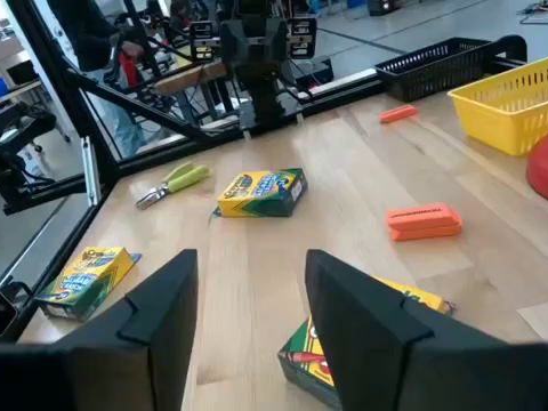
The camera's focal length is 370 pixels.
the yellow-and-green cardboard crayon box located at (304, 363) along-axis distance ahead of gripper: 3.7 inches
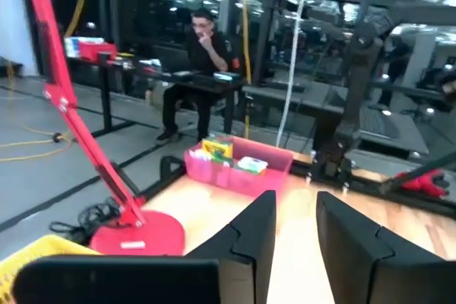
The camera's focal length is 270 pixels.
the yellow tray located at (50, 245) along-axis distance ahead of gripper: 8.8 inches
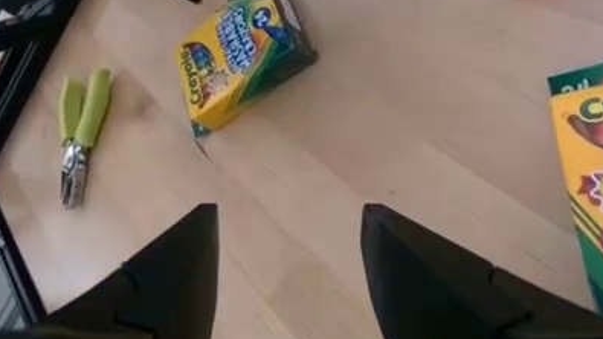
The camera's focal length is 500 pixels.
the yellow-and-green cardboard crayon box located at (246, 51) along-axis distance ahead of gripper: 10.0 inches
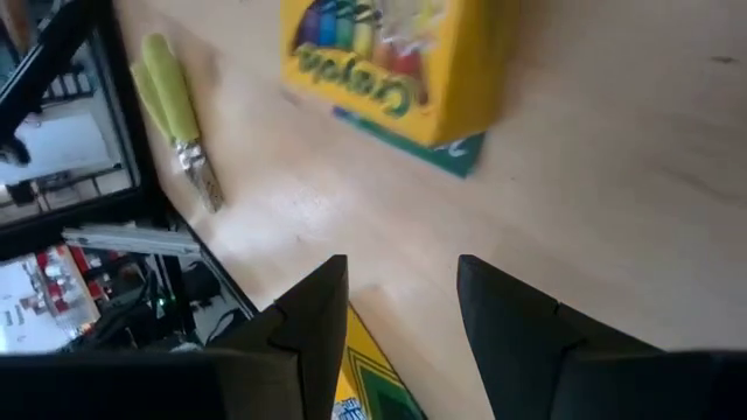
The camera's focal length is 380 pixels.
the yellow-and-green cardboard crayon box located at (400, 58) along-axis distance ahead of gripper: 0.4 inches
